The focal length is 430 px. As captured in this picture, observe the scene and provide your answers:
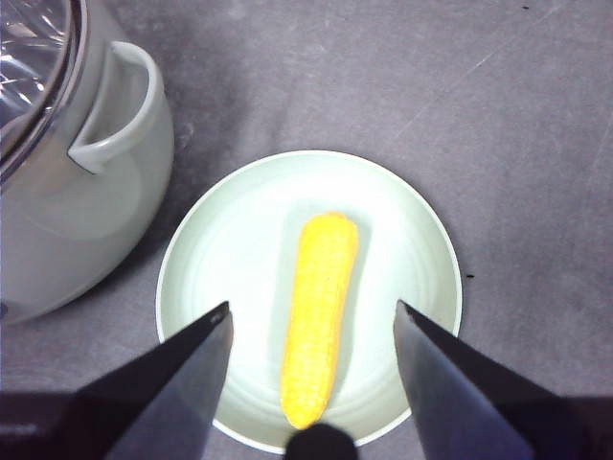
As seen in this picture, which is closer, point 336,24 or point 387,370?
point 387,370

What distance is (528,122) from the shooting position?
1.108 ft

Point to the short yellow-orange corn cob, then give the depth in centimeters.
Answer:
(319, 316), 26.3 centimeters

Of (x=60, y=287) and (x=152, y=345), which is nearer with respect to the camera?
(x=60, y=287)

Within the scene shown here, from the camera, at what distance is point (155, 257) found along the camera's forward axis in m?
0.329

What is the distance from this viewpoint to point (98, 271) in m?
0.288

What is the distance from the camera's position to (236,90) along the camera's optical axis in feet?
1.223

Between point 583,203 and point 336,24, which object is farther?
point 336,24

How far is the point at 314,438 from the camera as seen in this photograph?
26.5 cm

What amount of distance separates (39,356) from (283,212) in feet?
0.666

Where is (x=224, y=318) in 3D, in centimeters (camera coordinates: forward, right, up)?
(11.5, -2.4, -2.4)

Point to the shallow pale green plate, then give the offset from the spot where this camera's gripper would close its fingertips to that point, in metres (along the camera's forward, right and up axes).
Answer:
(229, 249), offset (0.185, -0.063, 0.010)

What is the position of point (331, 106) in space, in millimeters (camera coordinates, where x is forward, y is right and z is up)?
(359, 15, 101)

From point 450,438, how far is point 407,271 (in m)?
0.213

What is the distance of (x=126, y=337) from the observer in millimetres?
311

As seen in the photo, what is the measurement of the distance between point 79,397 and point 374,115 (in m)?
0.327

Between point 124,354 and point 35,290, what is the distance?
7.8cm

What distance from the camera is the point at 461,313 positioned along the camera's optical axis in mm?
296

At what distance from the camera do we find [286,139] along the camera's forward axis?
0.353m
